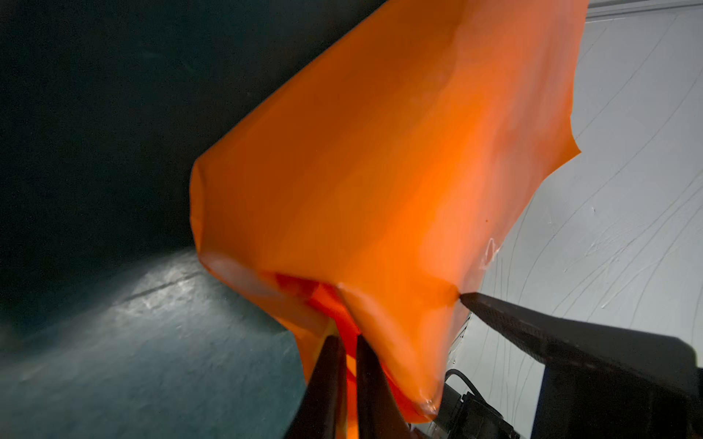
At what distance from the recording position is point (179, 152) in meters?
0.08

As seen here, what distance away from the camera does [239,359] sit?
0.13 m

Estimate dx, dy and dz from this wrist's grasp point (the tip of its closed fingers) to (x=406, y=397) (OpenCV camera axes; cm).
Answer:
(2.8, 3.4, 2.5)

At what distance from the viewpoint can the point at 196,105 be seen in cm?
8.3

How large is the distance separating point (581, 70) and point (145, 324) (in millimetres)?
820

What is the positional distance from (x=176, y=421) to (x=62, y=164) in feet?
0.37

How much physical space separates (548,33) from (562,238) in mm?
607

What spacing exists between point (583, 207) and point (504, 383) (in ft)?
1.52

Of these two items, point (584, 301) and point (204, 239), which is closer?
point (204, 239)

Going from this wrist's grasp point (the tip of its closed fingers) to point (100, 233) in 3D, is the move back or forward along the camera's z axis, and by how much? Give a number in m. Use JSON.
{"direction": "back", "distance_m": 0.021}

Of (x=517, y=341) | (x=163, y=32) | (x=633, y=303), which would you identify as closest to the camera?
(x=163, y=32)

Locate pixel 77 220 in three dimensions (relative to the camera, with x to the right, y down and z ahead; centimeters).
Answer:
(-7.8, 0.2, 7.0)

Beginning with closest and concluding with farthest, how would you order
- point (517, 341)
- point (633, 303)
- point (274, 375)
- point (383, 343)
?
point (383, 343) < point (517, 341) < point (274, 375) < point (633, 303)

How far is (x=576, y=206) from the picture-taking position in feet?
1.82

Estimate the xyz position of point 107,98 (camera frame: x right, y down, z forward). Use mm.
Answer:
(-66, -30, 67)

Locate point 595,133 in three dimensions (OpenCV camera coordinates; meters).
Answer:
(0.537, -0.164, 0.534)

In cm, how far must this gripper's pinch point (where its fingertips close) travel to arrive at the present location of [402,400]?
5.9

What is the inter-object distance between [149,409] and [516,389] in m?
0.82

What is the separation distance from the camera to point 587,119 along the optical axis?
0.54m

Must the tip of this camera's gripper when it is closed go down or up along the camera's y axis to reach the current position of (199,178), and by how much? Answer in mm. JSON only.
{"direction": "up", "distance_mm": 62}

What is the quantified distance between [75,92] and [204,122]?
0.03 metres

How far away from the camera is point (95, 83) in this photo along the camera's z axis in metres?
0.07

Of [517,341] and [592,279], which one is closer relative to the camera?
[517,341]

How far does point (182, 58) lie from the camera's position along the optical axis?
0.08 m

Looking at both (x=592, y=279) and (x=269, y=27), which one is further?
(x=592, y=279)

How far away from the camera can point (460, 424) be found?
424mm

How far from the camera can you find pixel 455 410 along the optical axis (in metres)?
0.44
